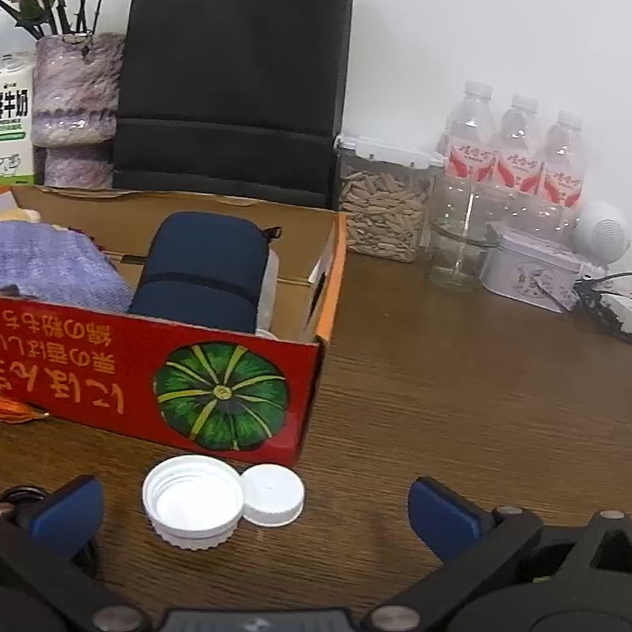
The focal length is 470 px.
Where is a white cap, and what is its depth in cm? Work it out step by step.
Position in the image: (273, 490)
Edges: (244, 497), (304, 494)
Apparent size = √((304 - 244)² + (497 - 494)²) = 60 px
Real size ≈ 2.6 cm
Distance = focal length · real size / apparent size = 470 · 2.6 / 60 = 20.4 cm
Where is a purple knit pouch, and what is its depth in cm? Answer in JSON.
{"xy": [33, 260], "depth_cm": 28.4}
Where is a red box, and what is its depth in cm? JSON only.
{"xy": [231, 395], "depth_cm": 20.3}
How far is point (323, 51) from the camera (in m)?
0.398
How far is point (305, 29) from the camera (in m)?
0.392
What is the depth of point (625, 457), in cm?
24.9
